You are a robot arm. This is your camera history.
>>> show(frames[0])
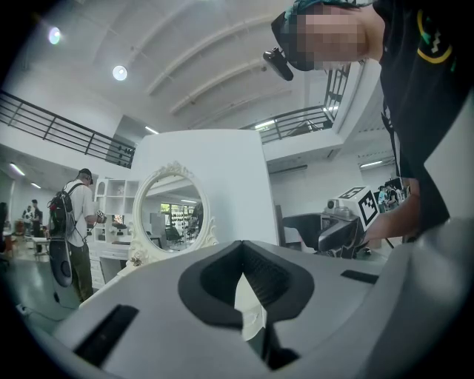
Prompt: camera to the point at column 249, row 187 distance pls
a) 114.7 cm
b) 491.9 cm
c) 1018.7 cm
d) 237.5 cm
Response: a)

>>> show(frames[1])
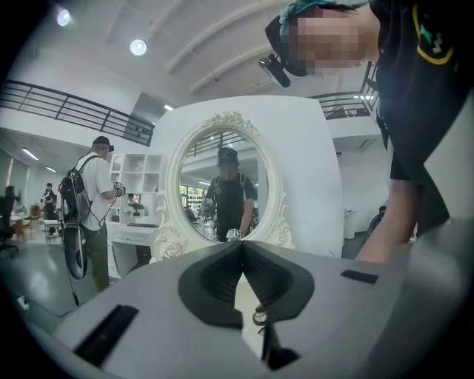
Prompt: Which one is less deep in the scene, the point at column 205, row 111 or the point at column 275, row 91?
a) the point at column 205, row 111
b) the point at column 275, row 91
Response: a)

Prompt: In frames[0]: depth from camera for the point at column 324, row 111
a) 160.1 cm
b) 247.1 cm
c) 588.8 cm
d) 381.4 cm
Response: b)

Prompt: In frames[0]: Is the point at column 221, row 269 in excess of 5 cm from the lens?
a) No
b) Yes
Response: b)

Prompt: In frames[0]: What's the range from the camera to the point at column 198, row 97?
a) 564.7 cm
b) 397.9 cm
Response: b)

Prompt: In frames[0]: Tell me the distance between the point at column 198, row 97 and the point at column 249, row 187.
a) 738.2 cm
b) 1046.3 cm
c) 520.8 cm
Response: c)

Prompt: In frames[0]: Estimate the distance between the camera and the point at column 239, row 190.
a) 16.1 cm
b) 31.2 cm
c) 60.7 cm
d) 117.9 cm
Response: d)

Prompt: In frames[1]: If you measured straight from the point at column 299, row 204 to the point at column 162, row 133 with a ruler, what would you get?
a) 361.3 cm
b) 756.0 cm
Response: a)

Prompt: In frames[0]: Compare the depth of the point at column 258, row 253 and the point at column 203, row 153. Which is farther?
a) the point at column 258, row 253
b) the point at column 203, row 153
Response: b)

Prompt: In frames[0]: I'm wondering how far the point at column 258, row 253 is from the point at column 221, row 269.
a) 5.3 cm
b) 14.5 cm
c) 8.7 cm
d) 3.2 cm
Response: d)

